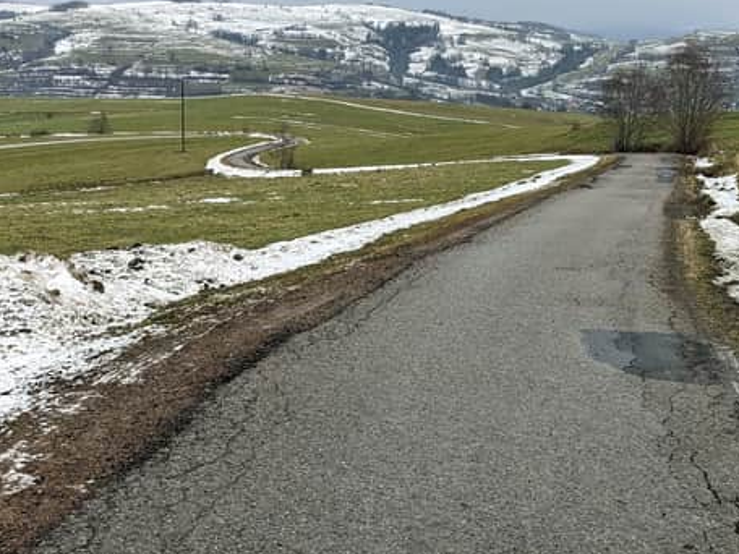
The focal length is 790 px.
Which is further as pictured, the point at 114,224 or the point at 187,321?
the point at 114,224

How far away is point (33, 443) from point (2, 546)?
2.22 m

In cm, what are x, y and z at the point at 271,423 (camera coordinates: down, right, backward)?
(162, -108, -858)

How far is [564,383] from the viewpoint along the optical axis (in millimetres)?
10055

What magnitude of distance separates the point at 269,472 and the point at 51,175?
76320 millimetres

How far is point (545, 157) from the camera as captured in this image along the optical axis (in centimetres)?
7477

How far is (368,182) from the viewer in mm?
52320

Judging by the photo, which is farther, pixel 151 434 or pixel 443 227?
pixel 443 227

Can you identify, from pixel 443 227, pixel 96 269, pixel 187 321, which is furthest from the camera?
pixel 443 227

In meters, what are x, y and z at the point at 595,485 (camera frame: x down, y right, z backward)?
(1.90, 2.06, -7.07)

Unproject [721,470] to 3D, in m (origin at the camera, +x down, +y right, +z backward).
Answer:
(1.88, 3.42, -7.52)

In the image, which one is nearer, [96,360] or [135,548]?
[135,548]

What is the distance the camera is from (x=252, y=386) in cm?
982

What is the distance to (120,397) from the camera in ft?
30.9

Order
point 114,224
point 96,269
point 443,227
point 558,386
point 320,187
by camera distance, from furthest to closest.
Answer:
point 320,187 → point 114,224 → point 443,227 → point 96,269 → point 558,386

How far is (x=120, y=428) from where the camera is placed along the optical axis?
27.5 feet

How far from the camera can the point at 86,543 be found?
597 cm

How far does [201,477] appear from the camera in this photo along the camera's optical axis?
7.20 m

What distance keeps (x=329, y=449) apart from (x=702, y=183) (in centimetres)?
3845

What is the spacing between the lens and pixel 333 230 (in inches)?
1022

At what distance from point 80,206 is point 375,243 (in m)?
24.5

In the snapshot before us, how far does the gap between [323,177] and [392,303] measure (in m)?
48.9

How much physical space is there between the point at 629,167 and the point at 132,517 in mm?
56128
